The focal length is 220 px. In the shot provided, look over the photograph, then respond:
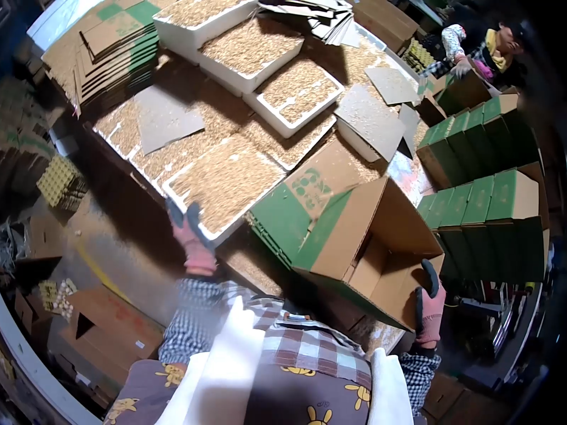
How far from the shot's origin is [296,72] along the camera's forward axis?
50.9 centimetres

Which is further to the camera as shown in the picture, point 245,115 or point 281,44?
point 245,115

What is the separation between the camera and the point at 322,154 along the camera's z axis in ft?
1.614

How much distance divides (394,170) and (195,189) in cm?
67.3

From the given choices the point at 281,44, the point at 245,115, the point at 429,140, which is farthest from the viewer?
the point at 429,140

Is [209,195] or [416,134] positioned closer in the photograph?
[209,195]

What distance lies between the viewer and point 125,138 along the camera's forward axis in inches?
18.42

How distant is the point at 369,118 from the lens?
1.982 ft

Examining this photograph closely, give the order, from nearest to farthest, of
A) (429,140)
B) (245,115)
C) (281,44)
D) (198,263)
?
(198,263) → (281,44) → (245,115) → (429,140)

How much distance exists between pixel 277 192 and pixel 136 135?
1.409 feet

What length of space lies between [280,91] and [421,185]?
2.092 feet

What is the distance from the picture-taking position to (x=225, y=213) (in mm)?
431

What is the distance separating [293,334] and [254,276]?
0.321 metres

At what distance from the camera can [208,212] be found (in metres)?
0.422

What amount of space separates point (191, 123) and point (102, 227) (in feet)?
3.785

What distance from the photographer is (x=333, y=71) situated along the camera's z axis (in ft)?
2.015

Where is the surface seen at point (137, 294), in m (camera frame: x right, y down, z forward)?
(-0.880, 0.515, 1.038)

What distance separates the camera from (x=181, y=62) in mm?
527

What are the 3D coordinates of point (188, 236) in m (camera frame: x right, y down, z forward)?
(-0.180, 0.046, 0.385)

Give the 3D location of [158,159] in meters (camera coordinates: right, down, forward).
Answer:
(-0.319, -0.140, 0.485)

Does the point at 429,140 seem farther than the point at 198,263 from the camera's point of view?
Yes

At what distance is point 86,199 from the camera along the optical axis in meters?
1.061

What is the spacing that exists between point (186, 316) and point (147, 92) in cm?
62.6
